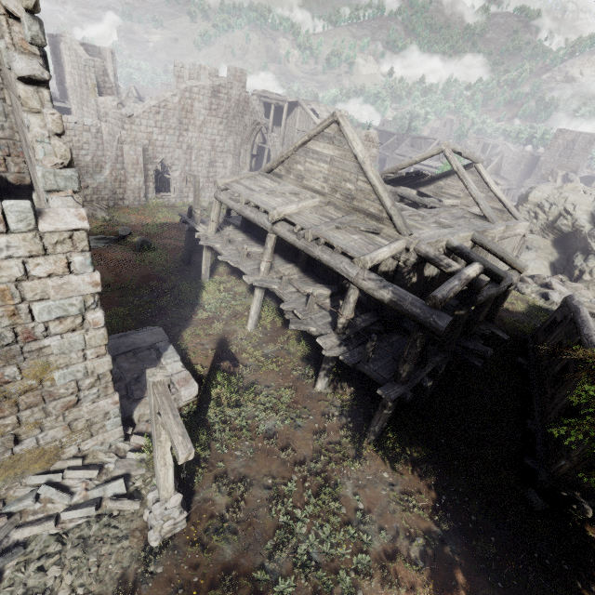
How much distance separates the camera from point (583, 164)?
171 feet

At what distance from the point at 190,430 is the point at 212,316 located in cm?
611

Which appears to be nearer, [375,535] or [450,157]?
[375,535]

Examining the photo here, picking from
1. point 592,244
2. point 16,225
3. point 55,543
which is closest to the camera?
point 16,225

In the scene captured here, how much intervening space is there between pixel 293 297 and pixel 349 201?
4.32 meters

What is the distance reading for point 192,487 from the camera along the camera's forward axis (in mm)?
7695

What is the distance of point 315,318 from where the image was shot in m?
10.5

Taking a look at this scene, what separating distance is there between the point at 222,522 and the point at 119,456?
3.25 m

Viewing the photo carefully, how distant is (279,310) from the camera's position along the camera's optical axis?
50.3ft

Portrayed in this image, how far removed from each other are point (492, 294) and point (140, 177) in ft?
87.0

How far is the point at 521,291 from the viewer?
2091 centimetres

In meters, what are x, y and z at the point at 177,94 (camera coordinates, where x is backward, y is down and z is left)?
(-23.98, -16.38, 9.71)

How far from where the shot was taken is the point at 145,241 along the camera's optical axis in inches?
736

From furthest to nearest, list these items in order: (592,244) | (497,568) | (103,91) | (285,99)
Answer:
1. (285,99)
2. (103,91)
3. (592,244)
4. (497,568)

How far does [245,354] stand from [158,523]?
6304 millimetres

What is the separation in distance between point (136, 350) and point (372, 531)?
29.7ft

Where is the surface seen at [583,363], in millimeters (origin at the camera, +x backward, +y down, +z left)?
(-9672, 2161, -9294)

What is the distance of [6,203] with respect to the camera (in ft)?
14.2

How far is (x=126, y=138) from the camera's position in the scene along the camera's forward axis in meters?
23.1

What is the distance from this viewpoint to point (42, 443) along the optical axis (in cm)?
664

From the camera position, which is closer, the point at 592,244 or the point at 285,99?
the point at 592,244

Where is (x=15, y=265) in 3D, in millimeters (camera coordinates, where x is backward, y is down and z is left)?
(-4758, -513, 4512)

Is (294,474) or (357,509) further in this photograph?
(294,474)
